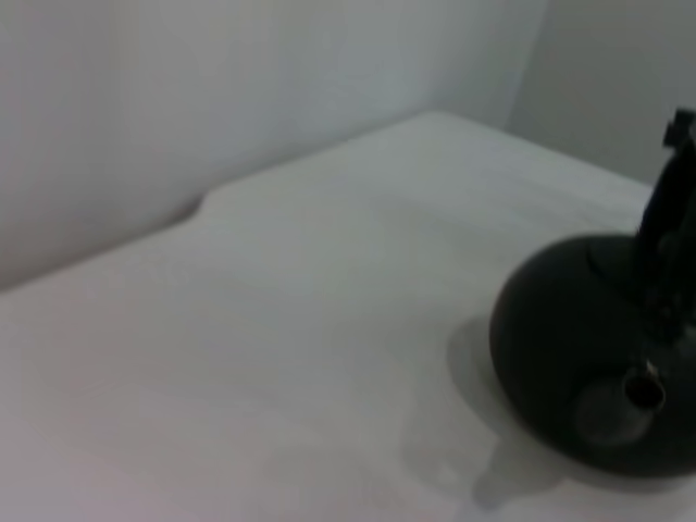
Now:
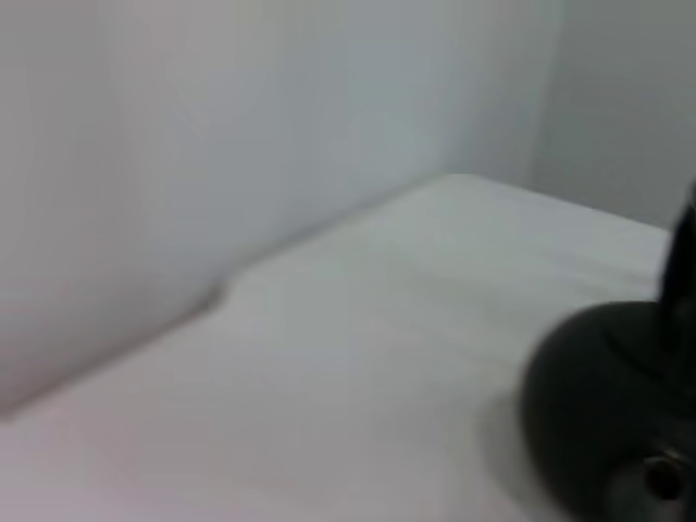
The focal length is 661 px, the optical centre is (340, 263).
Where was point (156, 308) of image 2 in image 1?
[133, 217]
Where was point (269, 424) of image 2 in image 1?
[248, 331]
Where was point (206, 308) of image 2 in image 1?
[184, 220]
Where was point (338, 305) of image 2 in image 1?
[319, 227]
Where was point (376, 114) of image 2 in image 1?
[366, 40]
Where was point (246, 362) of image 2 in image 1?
[226, 273]
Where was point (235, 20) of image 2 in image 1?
out of view
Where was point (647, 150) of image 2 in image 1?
[625, 104]
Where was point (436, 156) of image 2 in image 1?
[420, 92]
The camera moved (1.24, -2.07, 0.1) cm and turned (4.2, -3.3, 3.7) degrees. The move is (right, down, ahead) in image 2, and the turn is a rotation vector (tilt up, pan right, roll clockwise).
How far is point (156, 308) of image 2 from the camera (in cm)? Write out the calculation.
In image 1: (133, 217)
Lens distortion: small
Corrected for the turn = (133, 217) rotated by (-4.2, 3.3, -3.7) degrees = (173, 278)
Disparity in y = 278 - 308 = -30 px
Pixels from centre = 278 - 263 = 15 px
Depth = (focal length * move down - pixels from centre * move ahead) / disparity = (661 * (-2.07) - 15 * 0.1) / (-30) = (-1368.27 - 1.5) / (-30) = -1369.77 / (-30) = 45.7 cm
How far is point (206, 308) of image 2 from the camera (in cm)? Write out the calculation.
In image 1: (184, 220)
Lens distortion: small
Corrected for the turn = (184, 220) rotated by (-4.2, 3.3, -3.7) degrees = (223, 278)
Disparity in y = 278 - 308 = -30 px
Pixels from centre = 278 - 263 = 15 px
Depth = (focal length * move down - pixels from centre * move ahead) / disparity = (661 * (-2.07) - 15 * 0.1) / (-30) = (-1368.27 - 1.5) / (-30) = -1369.77 / (-30) = 45.7 cm
